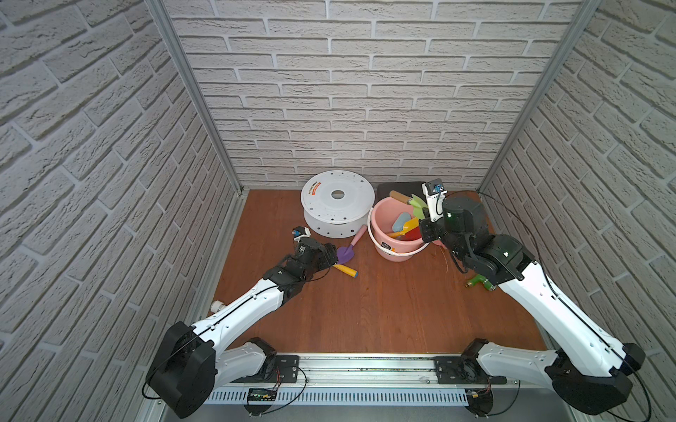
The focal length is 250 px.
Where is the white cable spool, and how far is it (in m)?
(335, 204), 1.046 m
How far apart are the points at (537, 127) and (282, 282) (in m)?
1.00
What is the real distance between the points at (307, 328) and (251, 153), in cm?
75.5
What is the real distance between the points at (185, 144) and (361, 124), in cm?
63.1
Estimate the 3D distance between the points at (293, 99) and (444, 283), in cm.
87.1
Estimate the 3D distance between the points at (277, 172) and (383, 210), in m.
0.56
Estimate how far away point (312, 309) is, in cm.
87.2
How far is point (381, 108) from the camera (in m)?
0.95
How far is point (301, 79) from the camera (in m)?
0.87
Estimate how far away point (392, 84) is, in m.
0.88
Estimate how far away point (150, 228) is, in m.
0.71
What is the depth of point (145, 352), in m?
0.70
